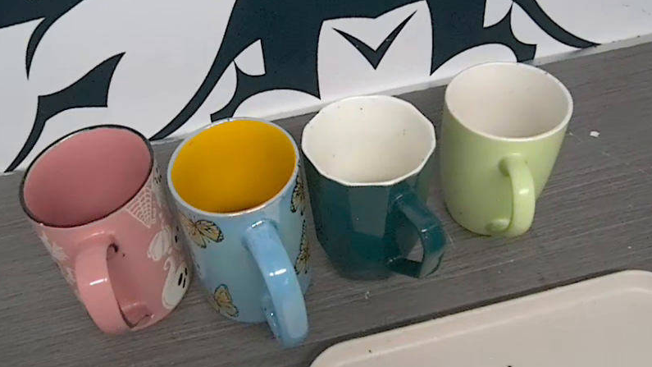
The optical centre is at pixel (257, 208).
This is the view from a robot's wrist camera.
Give me the signed offset of the mug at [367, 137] from the camera along each of the axes x right, y down, z forward, in cm.
Answer:
(6.2, -3.7, 39.1)
In the camera's frame, with x right, y down, z forward, what is the (x, y, z) position of the handle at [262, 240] in cm?
Answer:
(-1.0, 2.5, 31.9)
